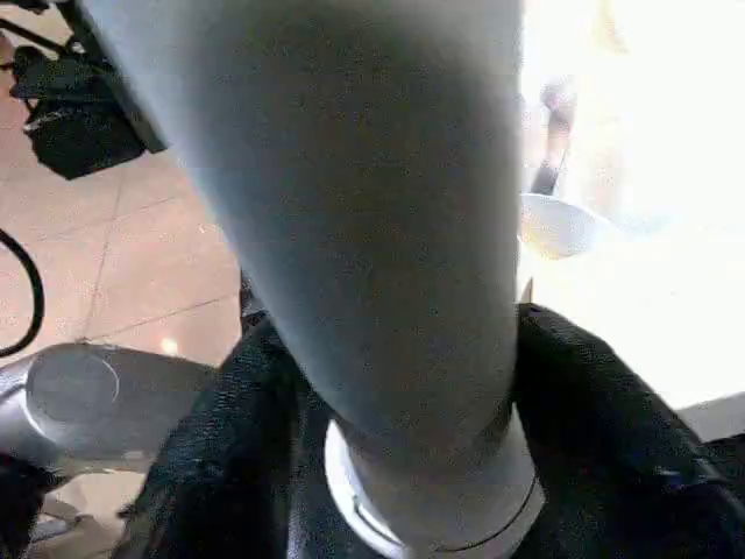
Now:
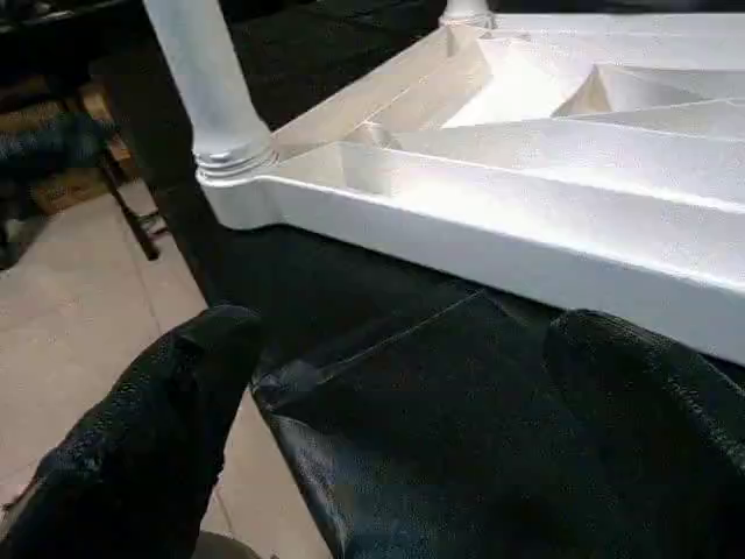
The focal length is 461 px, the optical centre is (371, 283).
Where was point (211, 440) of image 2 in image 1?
on the gripper
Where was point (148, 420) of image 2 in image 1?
on the gripper
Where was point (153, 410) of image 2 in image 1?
on the gripper
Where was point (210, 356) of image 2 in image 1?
on the gripper
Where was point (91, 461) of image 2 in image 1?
on the gripper
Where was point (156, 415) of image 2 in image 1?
on the gripper
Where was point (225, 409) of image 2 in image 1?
on the gripper
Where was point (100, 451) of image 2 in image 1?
on the gripper
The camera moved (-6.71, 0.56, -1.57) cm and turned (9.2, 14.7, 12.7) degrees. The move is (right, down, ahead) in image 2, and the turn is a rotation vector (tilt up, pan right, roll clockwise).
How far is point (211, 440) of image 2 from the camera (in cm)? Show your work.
Same point in image 1: it moves with the camera, so can't triangulate
Depth by eye ~ 7.9 cm
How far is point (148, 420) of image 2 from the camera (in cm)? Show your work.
Same point in image 1: it moves with the camera, so can't triangulate
Depth by eye ~ 6.5 cm
